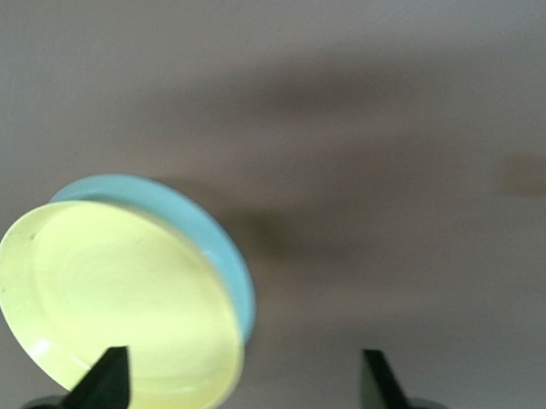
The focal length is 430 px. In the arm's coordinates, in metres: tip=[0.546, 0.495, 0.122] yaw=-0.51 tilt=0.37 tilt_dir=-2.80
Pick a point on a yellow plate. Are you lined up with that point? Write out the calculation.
Yellow plate: pixel (93, 275)
Where the gripper would land: (306, 224)
Gap right in the image ≈ -0.140 m
Gap up in the image ≈ -0.036 m
Image right, in the arm's axes = (cos(yaw), sin(yaw)) = (cos(-0.51), sin(-0.51)) = (0.873, -0.488)
Image up, in the arm's axes = (-sin(yaw), cos(yaw)) = (0.488, 0.873)
Move = gap right × image right + gap up × image up = -0.140 × (0.873, -0.488) + (-0.036) × (0.488, 0.873) = (-0.140, 0.037) m
Goal = tip + move = (0.546, 0.495) + (-0.140, 0.037) = (0.406, 0.532) m
Distance to move = √((-0.140)² + 0.037²) = 0.145 m
Lined up (within 0.02 m)? 0.145 ≥ 0.02, so no
